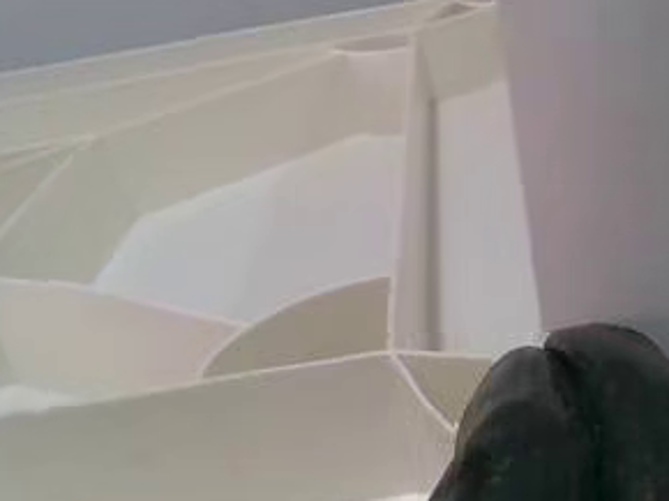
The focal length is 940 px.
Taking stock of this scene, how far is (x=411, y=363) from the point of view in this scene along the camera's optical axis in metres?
0.127

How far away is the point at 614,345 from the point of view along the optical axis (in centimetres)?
7.9

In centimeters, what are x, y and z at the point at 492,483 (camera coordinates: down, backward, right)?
(1.7, -6.5, 1.1)

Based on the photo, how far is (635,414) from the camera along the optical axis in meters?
0.066

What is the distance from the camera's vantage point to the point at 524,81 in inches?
3.98

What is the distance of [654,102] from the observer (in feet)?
0.295

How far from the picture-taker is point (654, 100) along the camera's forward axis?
9.0 cm

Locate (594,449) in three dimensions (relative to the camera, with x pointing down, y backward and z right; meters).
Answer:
(0.014, -0.065, 0.019)

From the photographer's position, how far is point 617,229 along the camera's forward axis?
0.097 metres

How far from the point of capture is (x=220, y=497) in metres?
0.132

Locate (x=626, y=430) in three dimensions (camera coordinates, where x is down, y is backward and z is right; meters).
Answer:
(0.013, -0.065, 0.021)

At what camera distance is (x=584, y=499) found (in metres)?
0.062
